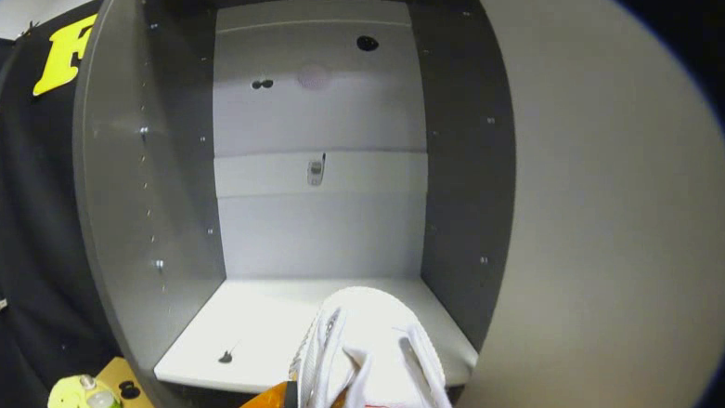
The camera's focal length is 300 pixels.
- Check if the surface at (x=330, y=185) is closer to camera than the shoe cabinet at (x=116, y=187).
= No.
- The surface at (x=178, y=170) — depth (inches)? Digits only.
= 12.6
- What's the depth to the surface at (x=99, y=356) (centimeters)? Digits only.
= 47.6
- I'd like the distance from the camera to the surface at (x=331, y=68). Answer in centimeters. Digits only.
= 44.9
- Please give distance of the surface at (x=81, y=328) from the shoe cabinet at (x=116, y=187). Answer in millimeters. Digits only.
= 680
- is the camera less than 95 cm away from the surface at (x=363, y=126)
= Yes.
